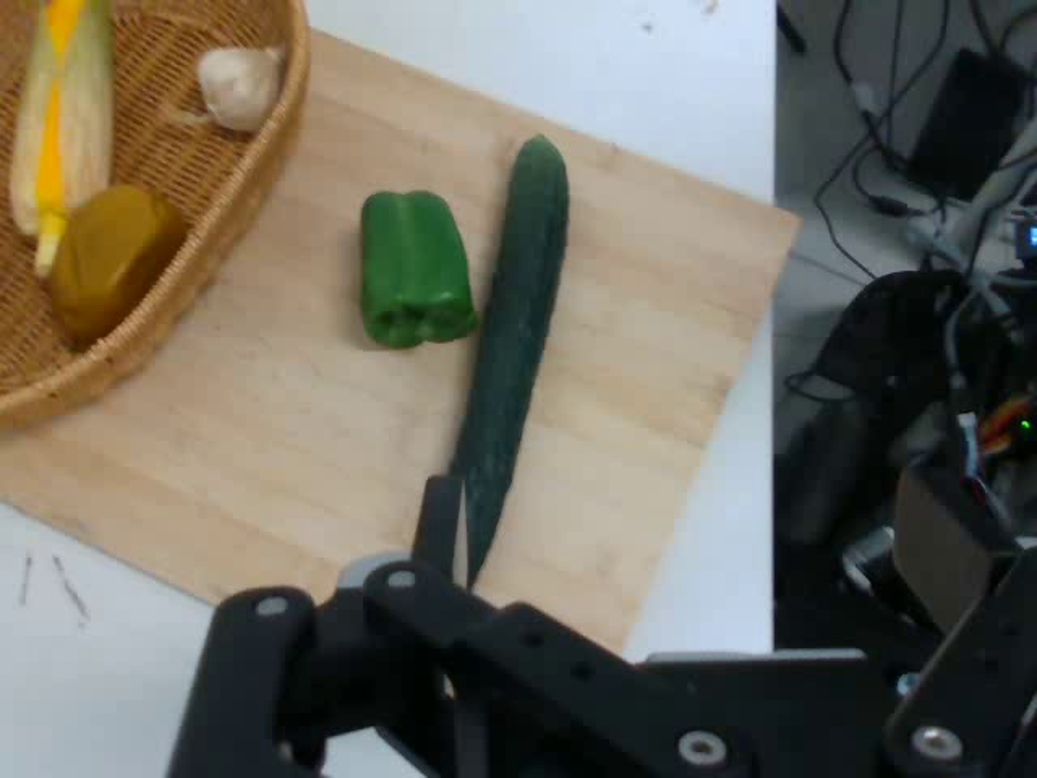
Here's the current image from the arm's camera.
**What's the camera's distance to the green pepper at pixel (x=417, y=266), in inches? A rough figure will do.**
21in.

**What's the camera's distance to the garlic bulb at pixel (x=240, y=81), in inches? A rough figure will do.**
23in.

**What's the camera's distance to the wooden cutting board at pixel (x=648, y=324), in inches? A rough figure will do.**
23in.

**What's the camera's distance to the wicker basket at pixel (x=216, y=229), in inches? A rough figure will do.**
21in.

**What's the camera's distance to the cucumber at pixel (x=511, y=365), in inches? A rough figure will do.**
21in.

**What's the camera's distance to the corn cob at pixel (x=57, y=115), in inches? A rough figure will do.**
23in.

